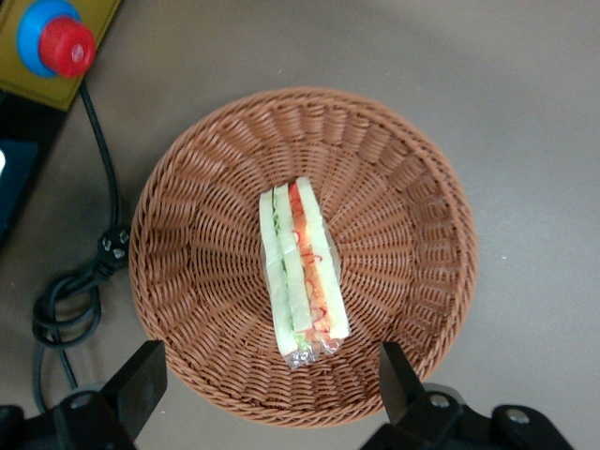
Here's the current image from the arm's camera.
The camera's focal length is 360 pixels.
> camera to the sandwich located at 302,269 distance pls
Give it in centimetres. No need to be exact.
roughly 26 centimetres
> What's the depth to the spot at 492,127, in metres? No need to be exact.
roughly 0.35 metres
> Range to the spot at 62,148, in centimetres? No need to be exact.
roughly 35 centimetres
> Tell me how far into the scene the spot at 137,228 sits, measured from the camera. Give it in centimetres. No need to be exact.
roughly 30 centimetres
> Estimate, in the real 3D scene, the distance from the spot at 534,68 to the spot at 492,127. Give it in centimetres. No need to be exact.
roughly 7 centimetres
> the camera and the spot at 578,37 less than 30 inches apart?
yes
